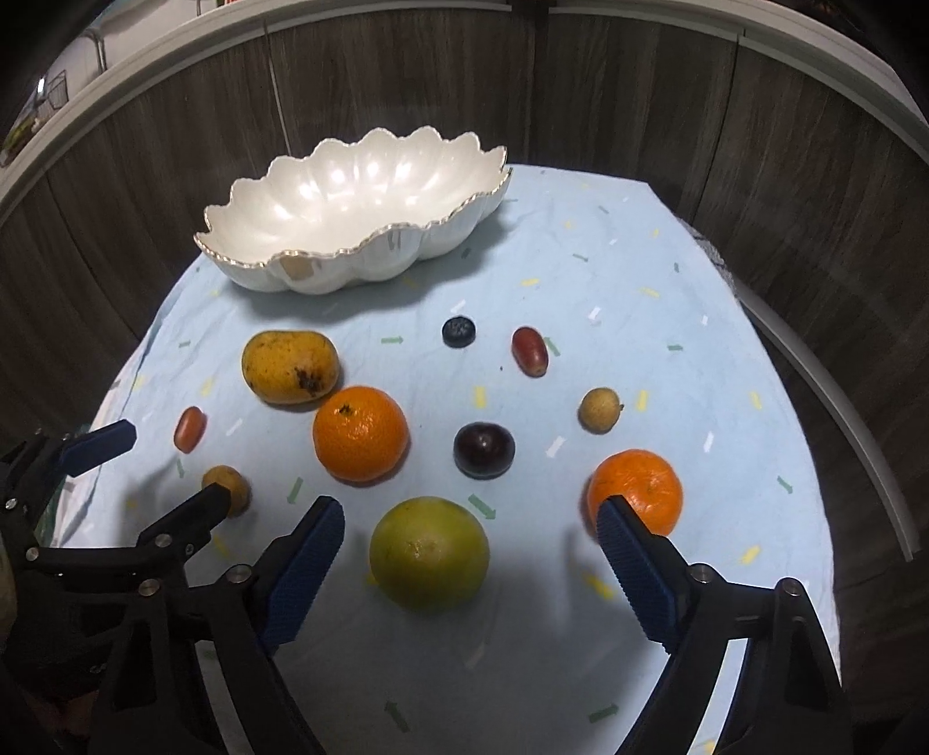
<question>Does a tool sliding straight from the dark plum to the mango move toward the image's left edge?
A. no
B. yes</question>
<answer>B</answer>
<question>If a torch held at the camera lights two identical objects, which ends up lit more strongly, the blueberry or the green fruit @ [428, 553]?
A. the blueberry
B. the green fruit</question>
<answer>B</answer>
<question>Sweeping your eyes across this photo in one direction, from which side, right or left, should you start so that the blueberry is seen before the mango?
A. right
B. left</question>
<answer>A</answer>
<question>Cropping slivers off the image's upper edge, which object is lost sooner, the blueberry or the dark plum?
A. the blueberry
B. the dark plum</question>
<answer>A</answer>
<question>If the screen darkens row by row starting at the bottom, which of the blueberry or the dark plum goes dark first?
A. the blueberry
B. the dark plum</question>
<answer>B</answer>
